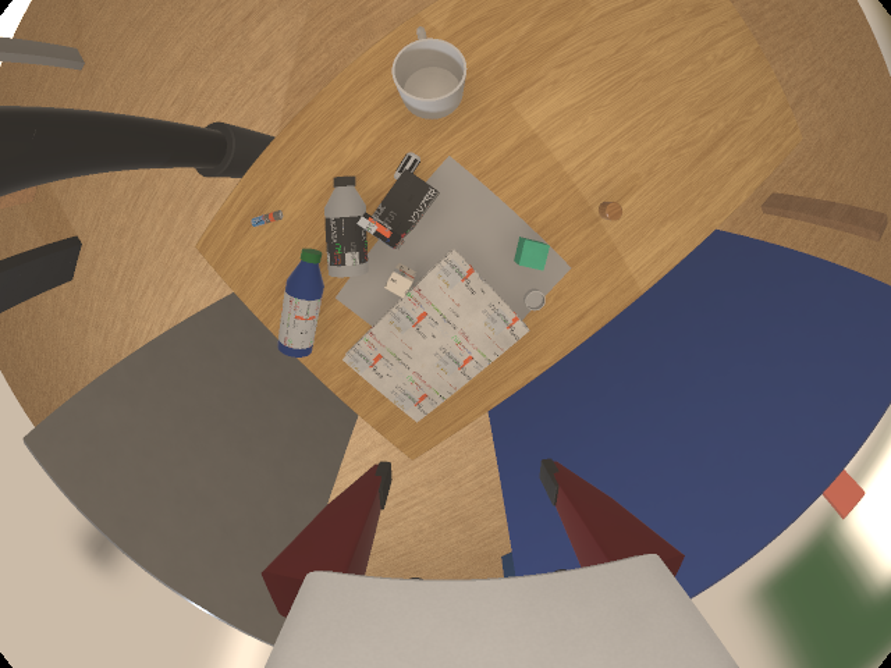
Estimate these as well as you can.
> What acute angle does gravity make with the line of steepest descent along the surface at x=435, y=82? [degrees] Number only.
90
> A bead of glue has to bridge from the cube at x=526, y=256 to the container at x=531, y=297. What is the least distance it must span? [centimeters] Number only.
3
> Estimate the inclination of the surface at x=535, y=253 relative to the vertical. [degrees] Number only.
90
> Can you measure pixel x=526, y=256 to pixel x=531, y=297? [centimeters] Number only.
8
